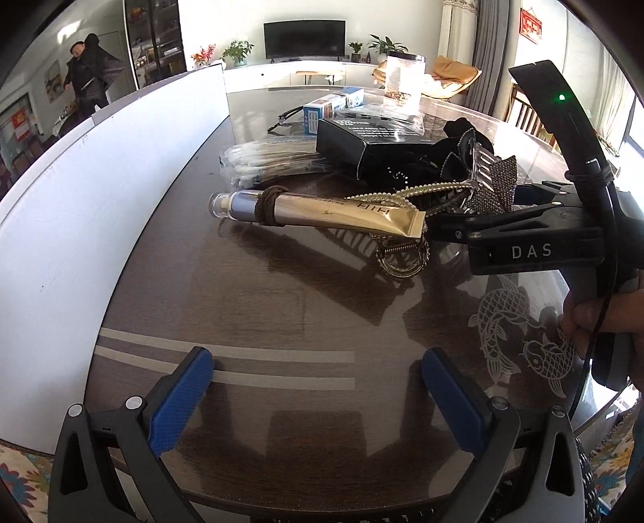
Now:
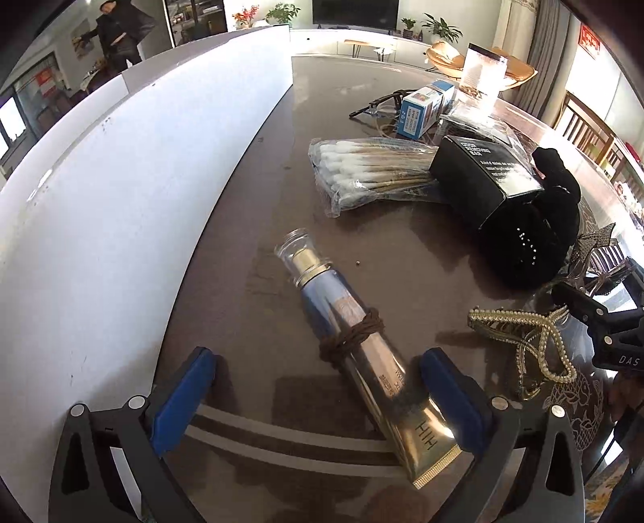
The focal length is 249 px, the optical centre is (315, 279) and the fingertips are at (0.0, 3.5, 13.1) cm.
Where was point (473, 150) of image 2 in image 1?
[345, 123]
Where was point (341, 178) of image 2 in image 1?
[240, 167]
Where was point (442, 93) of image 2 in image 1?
[345, 96]
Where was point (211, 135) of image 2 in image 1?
[153, 156]
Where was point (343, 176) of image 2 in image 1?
[242, 165]
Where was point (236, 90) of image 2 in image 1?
[174, 124]
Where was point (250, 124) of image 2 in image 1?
[187, 149]
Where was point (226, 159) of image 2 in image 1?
[166, 174]
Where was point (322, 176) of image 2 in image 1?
[227, 169]
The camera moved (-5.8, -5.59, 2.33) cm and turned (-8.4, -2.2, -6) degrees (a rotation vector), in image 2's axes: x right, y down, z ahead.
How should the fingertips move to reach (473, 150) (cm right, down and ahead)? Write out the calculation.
Match in image 1: (345, 123)
Lens distortion: too large to triangulate
Depth by eye ≈ 11.9 cm
Right of the camera ≈ 10.0 cm
Down from the camera ≈ -8.2 cm
From the fingertips = (right, down, depth) − fingertips = (10.0, -8.2, 11.9) − (0.0, 3.5, 13.1) = (10.0, -11.7, -1.2) cm
Is that point where the fingertips would close? no
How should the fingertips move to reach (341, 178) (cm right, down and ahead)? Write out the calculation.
Match in image 1: (240, 167)
Lens distortion: too large to triangulate
Depth by eye ≈ 13.4 cm
Right of the camera ≈ 1.5 cm
Down from the camera ≈ -5.8 cm
From the fingertips = (right, down, depth) − fingertips = (1.5, -5.8, 13.4) − (0.0, 3.5, 13.1) = (1.5, -9.3, 0.3) cm
Is that point where the fingertips would close? no
